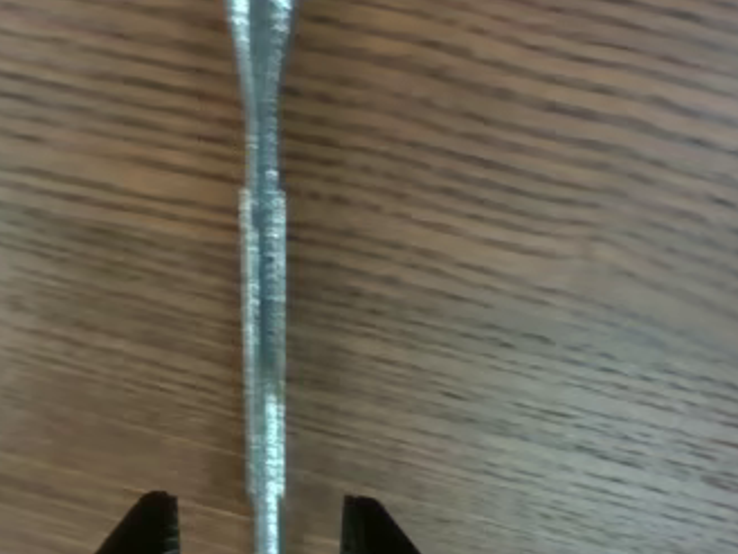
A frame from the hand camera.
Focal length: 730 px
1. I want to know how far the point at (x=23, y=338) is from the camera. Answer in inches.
4.6 inches.
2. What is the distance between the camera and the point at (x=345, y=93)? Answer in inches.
4.0 inches.
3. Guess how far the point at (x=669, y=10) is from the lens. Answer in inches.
3.9 inches.
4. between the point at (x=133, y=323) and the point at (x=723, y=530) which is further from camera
The point at (x=723, y=530).
